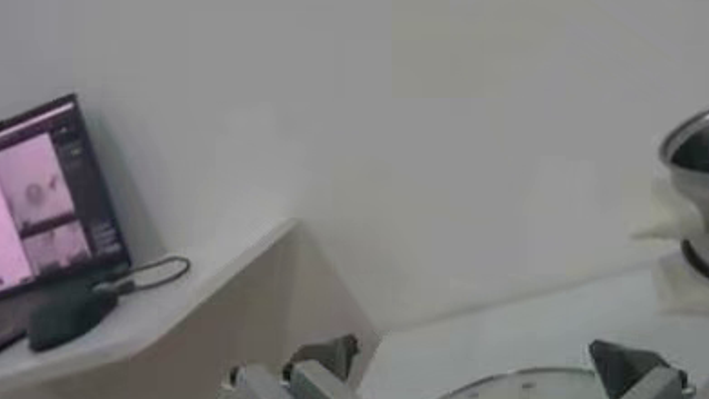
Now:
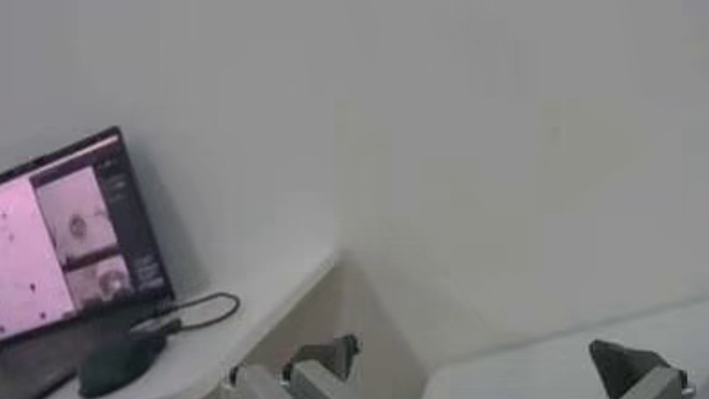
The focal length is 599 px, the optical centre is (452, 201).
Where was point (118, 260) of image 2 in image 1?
[76, 226]
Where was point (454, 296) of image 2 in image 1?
[403, 263]
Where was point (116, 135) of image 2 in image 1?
[73, 101]
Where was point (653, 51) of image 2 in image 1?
[593, 28]
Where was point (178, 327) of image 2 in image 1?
[131, 288]
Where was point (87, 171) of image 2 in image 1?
[44, 137]
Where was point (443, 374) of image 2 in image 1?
[392, 338]
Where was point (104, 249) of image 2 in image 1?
[61, 215]
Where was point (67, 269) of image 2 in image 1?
[25, 235]
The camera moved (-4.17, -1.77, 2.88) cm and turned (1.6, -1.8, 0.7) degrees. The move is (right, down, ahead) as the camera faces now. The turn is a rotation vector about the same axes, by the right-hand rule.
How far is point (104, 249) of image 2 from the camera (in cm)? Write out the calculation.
In image 1: (61, 215)
Lens distortion: small
With the camera's turn undone = (61, 215) rotated by (-1.6, 1.8, -0.7) degrees = (87, 236)
Disparity in x = 87 - 104 = -17 px
Pixels from centre = 87 - 452 = -365 px
Depth = (focal length * move right - pixels from centre * move ahead) / disparity = (599 * (-4.17) - (-365) * 2.88) / (-17) = (-2497.83 - (-1051.2)) / (-17) = -1446.63 / (-17) = 85.1 cm
